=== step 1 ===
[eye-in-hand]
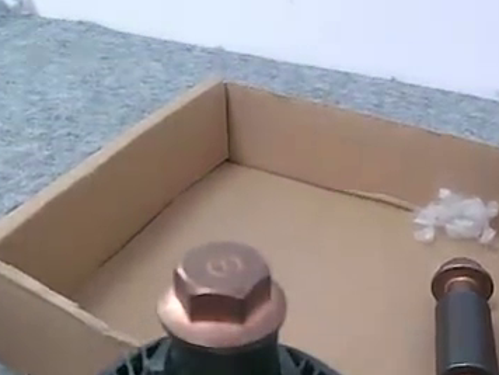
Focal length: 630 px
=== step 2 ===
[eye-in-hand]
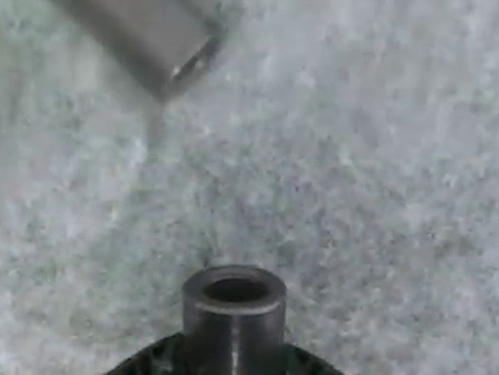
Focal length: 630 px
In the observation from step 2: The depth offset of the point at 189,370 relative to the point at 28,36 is -2.0 cm.
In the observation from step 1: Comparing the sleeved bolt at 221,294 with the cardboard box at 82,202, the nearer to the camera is the sleeved bolt.
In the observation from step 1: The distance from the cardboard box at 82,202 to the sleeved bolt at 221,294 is 13.4 cm.
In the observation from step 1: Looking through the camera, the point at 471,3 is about 38.8 cm away.
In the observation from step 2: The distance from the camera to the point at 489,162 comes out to 13.1 cm.
